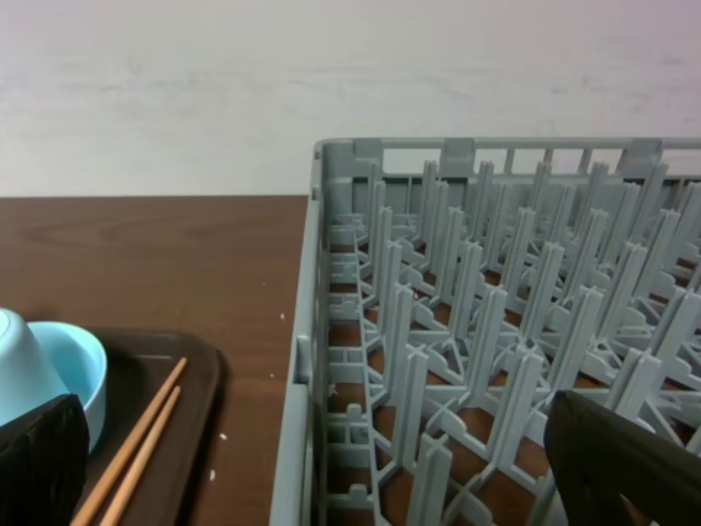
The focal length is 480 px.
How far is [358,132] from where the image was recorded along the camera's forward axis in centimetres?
57.2

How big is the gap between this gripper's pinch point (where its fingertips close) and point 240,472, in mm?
203

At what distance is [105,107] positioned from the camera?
0.539m

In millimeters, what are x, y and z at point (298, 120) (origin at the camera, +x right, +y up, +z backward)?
(-63, 170, -561)

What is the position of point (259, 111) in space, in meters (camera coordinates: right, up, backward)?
(-0.109, 0.179, -0.553)

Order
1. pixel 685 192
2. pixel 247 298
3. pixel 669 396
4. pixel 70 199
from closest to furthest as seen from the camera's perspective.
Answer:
1. pixel 669 396
2. pixel 247 298
3. pixel 685 192
4. pixel 70 199

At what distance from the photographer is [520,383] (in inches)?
9.46

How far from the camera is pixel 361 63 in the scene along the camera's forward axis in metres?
0.535

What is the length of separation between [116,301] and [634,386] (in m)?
0.380

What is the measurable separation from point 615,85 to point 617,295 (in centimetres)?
33.5

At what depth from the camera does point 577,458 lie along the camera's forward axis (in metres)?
0.089

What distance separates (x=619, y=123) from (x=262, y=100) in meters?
0.421

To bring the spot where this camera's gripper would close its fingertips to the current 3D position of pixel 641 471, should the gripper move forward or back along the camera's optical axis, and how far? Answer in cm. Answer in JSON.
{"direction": "back", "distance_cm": 2.1}

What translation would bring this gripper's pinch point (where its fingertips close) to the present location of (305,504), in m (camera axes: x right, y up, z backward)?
(-0.006, -0.047, -0.064)

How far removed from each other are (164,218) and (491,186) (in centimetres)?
37.0

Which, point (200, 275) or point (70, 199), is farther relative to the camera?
point (70, 199)

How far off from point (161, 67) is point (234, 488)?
463 millimetres

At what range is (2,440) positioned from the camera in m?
0.068

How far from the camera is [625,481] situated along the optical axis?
0.077 meters

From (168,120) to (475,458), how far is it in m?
0.489

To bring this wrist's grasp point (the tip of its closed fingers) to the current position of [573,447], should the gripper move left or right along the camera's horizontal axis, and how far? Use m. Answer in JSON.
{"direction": "right", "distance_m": 0.050}

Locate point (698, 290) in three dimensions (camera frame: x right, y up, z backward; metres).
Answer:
(0.230, -0.018, -0.336)

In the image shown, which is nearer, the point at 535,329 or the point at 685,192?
the point at 535,329

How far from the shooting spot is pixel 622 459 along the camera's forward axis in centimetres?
7.8

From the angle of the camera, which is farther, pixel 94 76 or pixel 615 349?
pixel 94 76

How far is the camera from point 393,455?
0.266 m

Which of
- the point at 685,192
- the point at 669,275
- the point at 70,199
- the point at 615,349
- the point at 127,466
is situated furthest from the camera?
the point at 70,199
